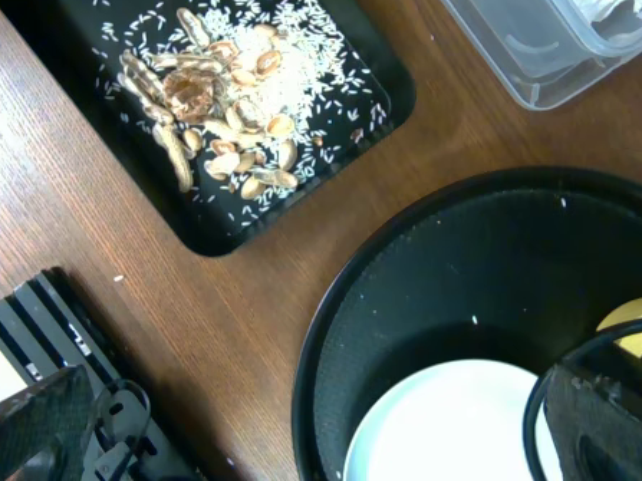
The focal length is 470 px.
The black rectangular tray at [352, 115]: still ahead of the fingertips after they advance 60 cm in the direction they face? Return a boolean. False
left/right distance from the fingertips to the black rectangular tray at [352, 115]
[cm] Right by 2.1 cm
